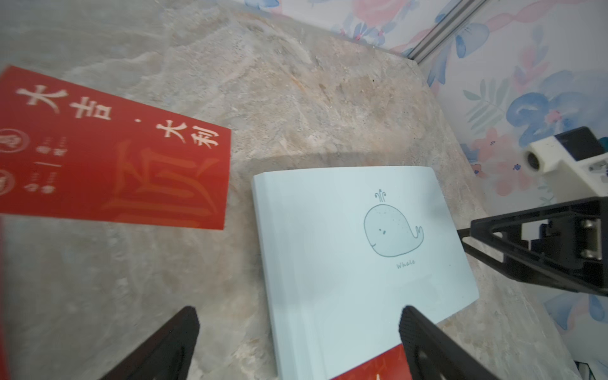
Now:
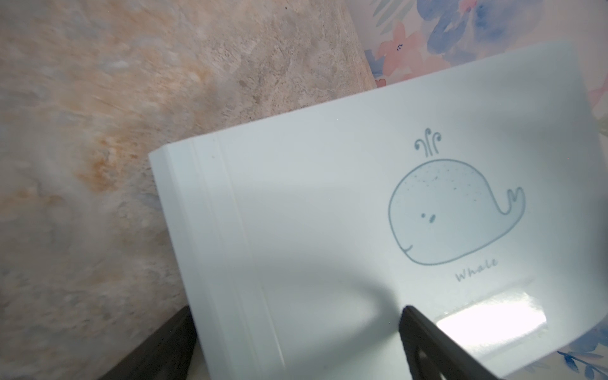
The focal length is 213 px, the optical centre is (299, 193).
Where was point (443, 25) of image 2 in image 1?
[532, 130]
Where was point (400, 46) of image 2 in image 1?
[493, 142]
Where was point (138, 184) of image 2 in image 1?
hidden
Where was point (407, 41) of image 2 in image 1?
[499, 139]
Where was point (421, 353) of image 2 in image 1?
on the gripper
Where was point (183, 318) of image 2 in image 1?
on the gripper
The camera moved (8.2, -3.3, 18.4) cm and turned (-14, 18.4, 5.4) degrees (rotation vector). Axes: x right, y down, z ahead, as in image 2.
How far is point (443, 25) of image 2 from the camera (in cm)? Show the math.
In image 1: (532, 130)
Lens distortion: small, but non-square pixels can throw off triangulation
Depth by eye ≈ 32.4 cm
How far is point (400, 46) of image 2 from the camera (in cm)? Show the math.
In image 1: (493, 142)
Lens distortion: small, but non-square pixels can throw off triangulation
Depth by eye ≈ 36.3 cm
